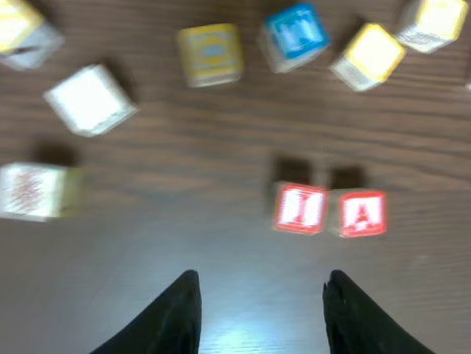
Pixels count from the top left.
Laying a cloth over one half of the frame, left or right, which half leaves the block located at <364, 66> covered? Right
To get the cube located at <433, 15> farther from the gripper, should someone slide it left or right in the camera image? Right
